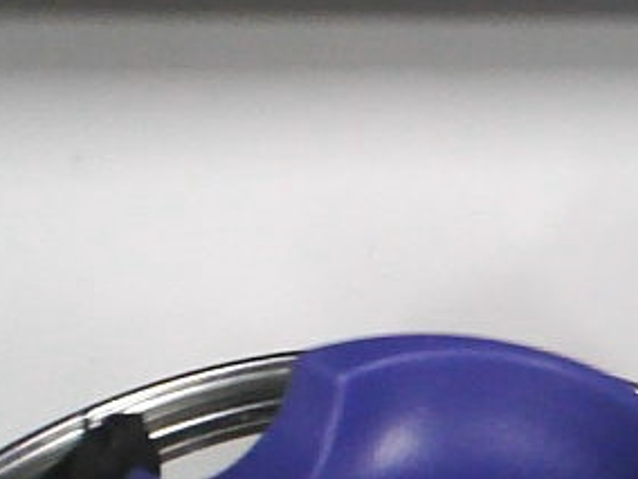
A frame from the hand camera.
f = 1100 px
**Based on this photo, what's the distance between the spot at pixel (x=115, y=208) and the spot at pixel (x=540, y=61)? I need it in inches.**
6.2in

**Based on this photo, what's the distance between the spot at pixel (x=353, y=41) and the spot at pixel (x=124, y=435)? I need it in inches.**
11.3in

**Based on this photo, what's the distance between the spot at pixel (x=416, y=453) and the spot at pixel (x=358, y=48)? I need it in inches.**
11.0in

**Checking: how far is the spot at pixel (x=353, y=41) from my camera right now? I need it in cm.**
38.1cm

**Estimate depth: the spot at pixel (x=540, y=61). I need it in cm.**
39.4cm

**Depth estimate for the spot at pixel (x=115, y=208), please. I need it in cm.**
38.8cm

